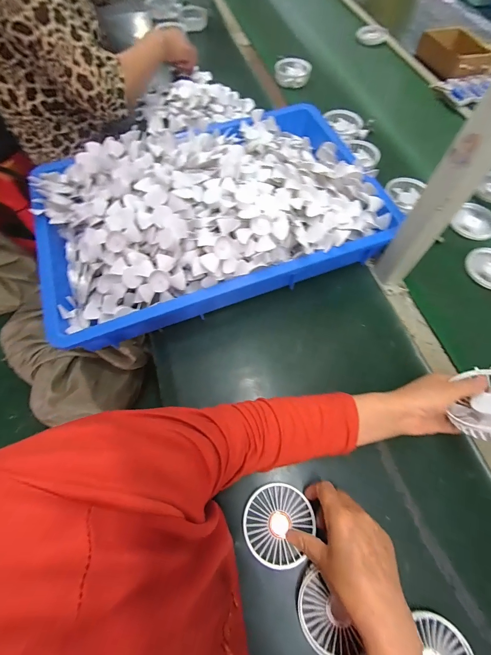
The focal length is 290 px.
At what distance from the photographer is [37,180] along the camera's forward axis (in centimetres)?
48.8

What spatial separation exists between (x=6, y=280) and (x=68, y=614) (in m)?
1.374

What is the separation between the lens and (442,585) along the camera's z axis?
337mm

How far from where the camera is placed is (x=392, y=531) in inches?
14.25

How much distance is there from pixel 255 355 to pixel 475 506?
33.9 cm

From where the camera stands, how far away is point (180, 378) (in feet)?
1.431

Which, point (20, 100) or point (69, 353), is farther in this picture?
point (69, 353)

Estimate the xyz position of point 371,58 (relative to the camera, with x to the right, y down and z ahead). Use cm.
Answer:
(37.1, -79.2, 85.7)

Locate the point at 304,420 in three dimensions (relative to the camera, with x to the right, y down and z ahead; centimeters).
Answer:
(7.1, 11.2, 34.9)

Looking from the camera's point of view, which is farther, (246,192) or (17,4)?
(17,4)

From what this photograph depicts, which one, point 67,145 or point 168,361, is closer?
point 168,361

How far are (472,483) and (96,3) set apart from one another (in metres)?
1.353

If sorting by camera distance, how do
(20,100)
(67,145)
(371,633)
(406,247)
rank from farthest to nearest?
1. (67,145)
2. (20,100)
3. (406,247)
4. (371,633)

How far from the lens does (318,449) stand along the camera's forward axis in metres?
0.351

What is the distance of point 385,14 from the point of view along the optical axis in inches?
61.05

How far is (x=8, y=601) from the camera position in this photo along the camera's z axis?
108mm

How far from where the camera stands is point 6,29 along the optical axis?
20.89 inches

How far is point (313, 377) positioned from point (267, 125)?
49.5cm

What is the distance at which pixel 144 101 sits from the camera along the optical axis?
70.8 centimetres

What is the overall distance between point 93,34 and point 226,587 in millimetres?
1029

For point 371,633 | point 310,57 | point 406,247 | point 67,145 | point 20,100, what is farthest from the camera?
point 310,57

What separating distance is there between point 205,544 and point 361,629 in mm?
163

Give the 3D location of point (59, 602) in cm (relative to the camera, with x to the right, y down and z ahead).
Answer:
(-7.4, 10.9, 11.5)
